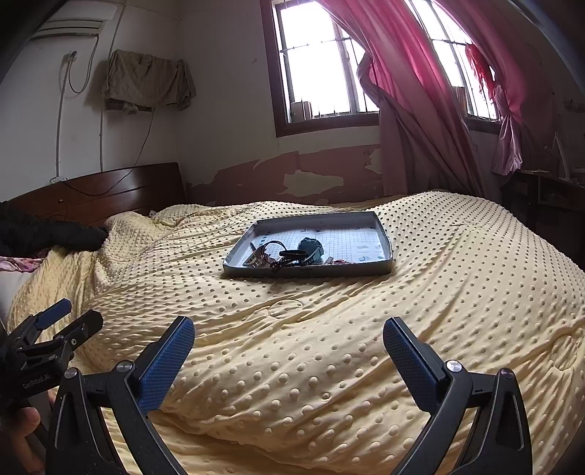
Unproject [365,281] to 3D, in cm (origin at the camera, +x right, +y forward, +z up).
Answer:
(13.4, 37.7, -4.8)

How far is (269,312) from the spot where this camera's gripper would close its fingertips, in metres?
0.222

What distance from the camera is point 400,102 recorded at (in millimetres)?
949

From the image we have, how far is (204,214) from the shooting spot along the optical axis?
3.055 ft

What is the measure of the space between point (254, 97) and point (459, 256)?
1500 millimetres

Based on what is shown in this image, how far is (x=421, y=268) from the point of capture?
353mm

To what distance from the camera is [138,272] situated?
47.2 cm

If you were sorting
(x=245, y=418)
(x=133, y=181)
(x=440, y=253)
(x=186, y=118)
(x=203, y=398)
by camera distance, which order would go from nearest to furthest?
(x=245, y=418) → (x=203, y=398) → (x=440, y=253) → (x=133, y=181) → (x=186, y=118)

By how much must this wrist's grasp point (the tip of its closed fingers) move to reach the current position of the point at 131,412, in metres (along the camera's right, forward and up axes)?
(-0.047, -0.088, -0.010)

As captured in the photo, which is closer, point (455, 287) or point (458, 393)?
point (458, 393)

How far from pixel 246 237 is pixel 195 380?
17.07 inches

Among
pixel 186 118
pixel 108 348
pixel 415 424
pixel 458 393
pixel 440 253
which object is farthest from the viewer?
pixel 186 118

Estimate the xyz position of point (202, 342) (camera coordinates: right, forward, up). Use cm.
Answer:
(-12.4, 28.6, -12.6)

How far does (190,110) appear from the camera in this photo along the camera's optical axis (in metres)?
1.415

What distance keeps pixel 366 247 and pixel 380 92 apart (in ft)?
3.650

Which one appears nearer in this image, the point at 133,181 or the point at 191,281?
the point at 191,281

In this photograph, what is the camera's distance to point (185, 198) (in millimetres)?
1637

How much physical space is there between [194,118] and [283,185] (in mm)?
958

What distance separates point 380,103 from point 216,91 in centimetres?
116.6

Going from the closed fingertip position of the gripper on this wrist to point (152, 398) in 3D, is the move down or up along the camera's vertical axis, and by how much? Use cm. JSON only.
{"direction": "down", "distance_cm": 1.8}

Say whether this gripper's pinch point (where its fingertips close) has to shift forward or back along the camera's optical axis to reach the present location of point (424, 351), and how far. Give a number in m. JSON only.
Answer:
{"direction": "back", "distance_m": 0.056}

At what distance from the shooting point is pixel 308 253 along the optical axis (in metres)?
0.480

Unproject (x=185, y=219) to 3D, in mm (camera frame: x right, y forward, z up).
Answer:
(-446, 893, 151)

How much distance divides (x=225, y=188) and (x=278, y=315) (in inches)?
55.93

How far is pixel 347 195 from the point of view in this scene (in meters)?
1.275

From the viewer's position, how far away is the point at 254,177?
1.448 m

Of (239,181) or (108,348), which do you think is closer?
(108,348)
